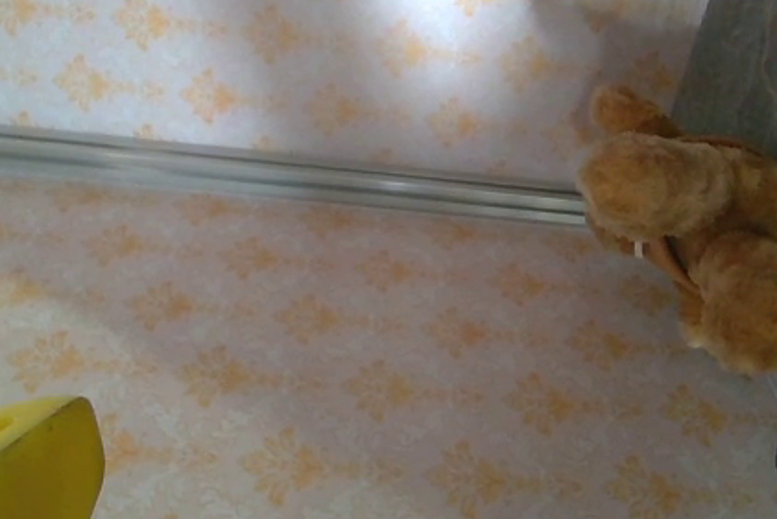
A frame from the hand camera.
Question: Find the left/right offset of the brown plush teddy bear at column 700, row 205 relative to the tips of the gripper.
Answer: 16.0 cm to the right, roughly.

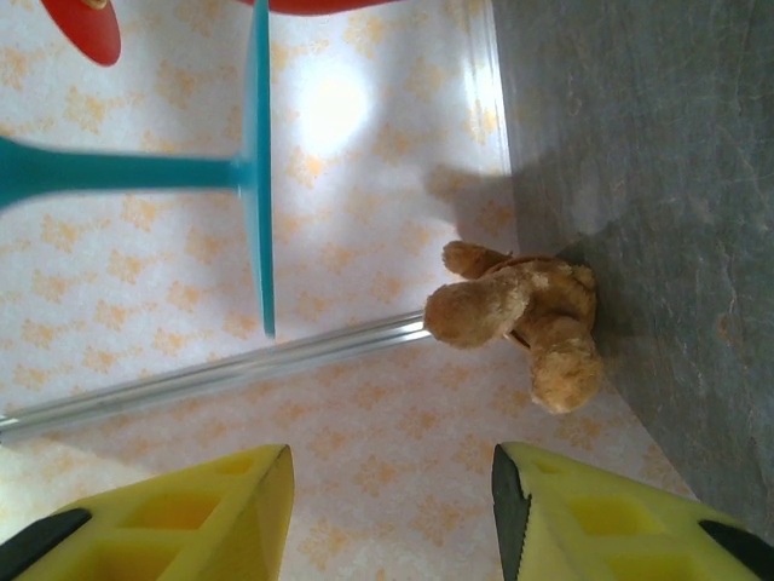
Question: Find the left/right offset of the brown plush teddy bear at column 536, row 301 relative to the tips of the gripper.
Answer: 14.6 cm to the right, roughly.

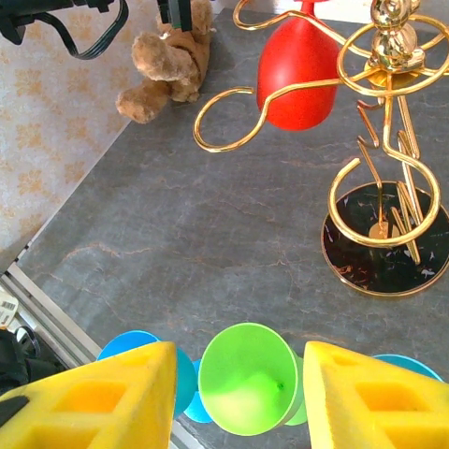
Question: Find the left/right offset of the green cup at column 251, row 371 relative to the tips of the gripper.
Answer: 1.1 cm to the right, roughly.

